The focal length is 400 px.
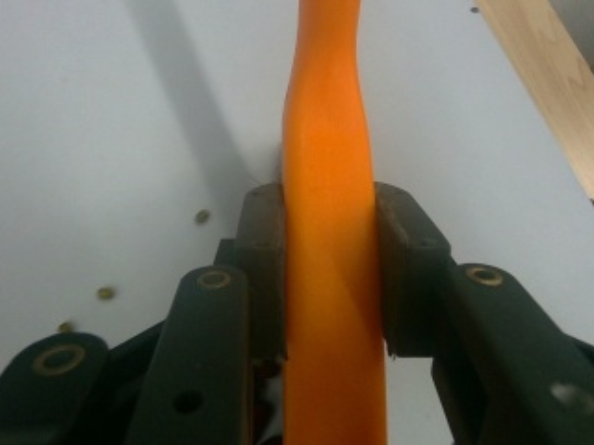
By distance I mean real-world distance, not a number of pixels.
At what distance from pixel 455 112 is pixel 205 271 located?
182 mm

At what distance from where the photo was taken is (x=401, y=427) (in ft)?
0.520

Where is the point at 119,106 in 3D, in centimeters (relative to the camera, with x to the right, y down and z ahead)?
(-6.9, -4.5, 15.5)

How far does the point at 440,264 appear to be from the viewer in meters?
0.076

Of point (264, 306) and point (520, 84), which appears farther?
point (520, 84)

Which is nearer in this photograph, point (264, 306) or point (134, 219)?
point (264, 306)

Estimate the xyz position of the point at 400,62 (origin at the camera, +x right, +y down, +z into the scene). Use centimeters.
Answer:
(5.3, -8.3, 20.7)

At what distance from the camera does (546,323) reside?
61mm

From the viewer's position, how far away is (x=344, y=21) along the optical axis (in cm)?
8.0

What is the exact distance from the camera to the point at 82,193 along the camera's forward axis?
0.143 meters

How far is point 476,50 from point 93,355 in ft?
0.801

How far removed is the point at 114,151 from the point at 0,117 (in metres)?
0.039

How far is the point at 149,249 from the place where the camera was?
145 millimetres

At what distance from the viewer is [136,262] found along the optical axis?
0.143 m

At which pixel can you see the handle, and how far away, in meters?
(333, 279), 0.087 meters

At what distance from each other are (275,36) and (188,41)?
0.041m

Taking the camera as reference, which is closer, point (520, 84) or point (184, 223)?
point (184, 223)

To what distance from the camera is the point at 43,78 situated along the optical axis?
149mm
